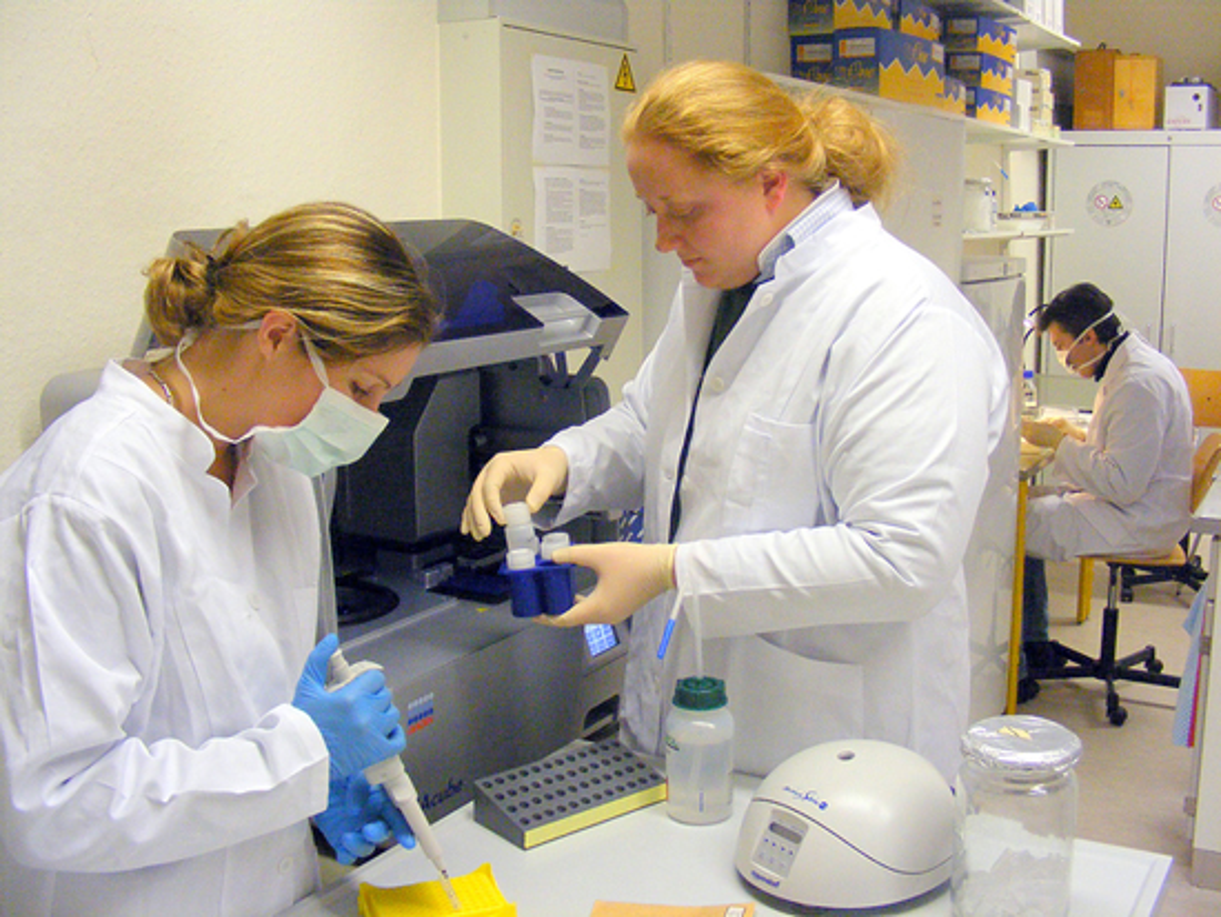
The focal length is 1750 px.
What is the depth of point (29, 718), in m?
1.461
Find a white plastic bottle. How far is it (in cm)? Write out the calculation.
Location: (700, 751)
Edge pixels: (700, 678), (700, 822)
Span in pixels = 822 - 678 = 144 px
Actual span: about 15.0 cm
Depth = focal length * actual span / span in pixels = 1750 * 15.0 / 144 = 182.3 cm
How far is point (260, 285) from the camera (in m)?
1.613
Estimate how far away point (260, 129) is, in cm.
231.9
